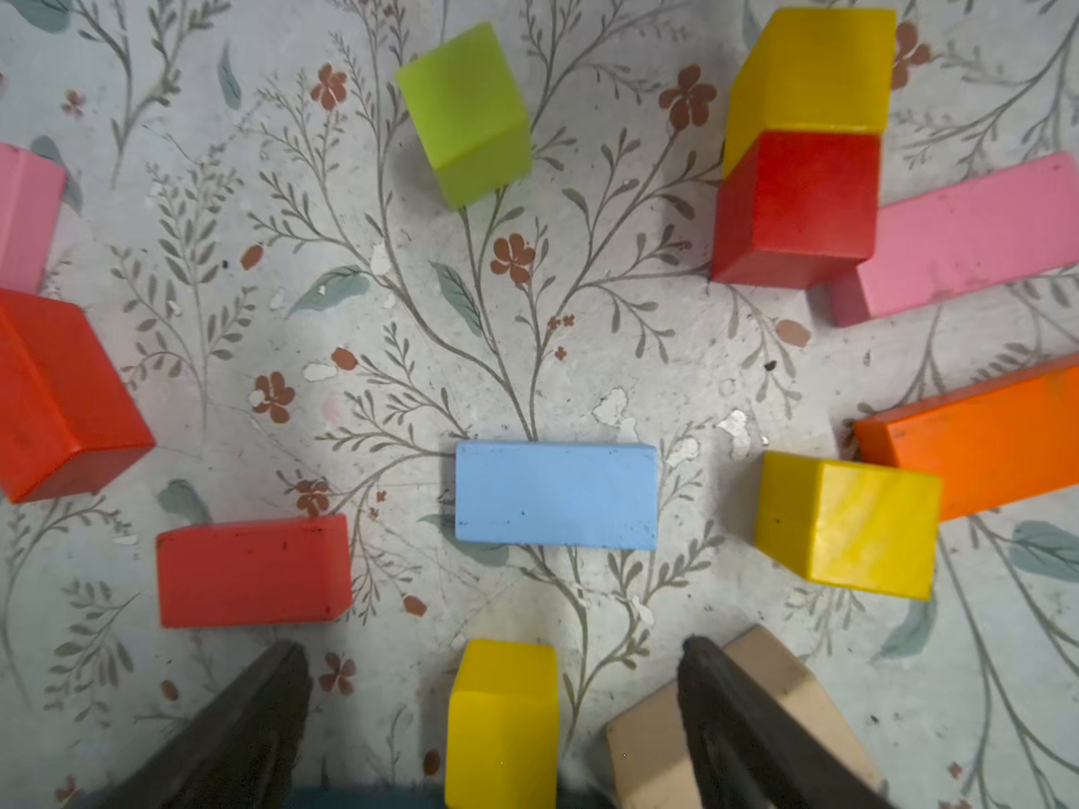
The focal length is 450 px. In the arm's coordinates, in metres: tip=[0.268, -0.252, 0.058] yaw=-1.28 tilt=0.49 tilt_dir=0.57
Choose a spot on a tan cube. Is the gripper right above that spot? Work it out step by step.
Tan cube: at (644, 734)
Going straight down, the gripper lands at: (530, 568)
Gap right in the image ≈ 0.034 m
Gap up in the image ≈ -0.041 m
Image right, in the arm's axes = (cos(yaw), sin(yaw)) = (cos(-1.28), sin(-1.28)) = (0.287, -0.958)
Image up, in the arm's axes = (-sin(yaw), cos(yaw)) = (0.958, 0.287)
Move = gap right × image right + gap up × image up = 0.034 × (0.287, -0.958) + (-0.041) × (0.958, 0.287) = (-0.030, -0.044) m
New position = tip + move = (0.268, -0.252) + (-0.030, -0.044) = (0.238, -0.296) m
Length of the move = √((-0.030)² + (-0.044)²) = 0.053 m
Lined up (within 0.02 m)? 0.053 ≥ 0.02, so no
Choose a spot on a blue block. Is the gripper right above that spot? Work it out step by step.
Blue block: at (536, 493)
Going straight down, the gripper lands at: (530, 568)
Gap right in the image ≈ 0.002 m
Gap up in the image ≈ 0.024 m
Image right, in the arm's axes = (cos(yaw), sin(yaw)) = (cos(-1.28), sin(-1.28)) = (0.287, -0.958)
Image up, in the arm's axes = (-sin(yaw), cos(yaw)) = (0.958, 0.287)
Move = gap right × image right + gap up × image up = 0.002 × (0.287, -0.958) + 0.024 × (0.958, 0.287) = (0.024, 0.005) m
New position = tip + move = (0.268, -0.252) + (0.024, 0.005) = (0.292, -0.247) m
Length of the move = √(0.024² + 0.005²) = 0.025 m
Lined up (within 0.02 m)? 0.025 ≥ 0.02, so no
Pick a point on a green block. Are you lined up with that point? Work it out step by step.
Green block: at (460, 88)
Going straight down, the gripper lands at: (530, 568)
Gap right in the image ≈ -0.018 m
Gap up in the image ≈ 0.133 m
Image right, in the arm's axes = (cos(yaw), sin(yaw)) = (cos(-1.28), sin(-1.28)) = (0.287, -0.958)
Image up, in the arm's axes = (-sin(yaw), cos(yaw)) = (0.958, 0.287)
Move = gap right × image right + gap up × image up = -0.018 × (0.287, -0.958) + 0.133 × (0.958, 0.287) = (0.122, 0.055) m
New position = tip + move = (0.268, -0.252) + (0.122, 0.055) = (0.390, -0.197) m
Length of the move = √(0.122² + 0.055²) = 0.134 m
Lined up (within 0.02 m)? 0.134 ≥ 0.02, so no
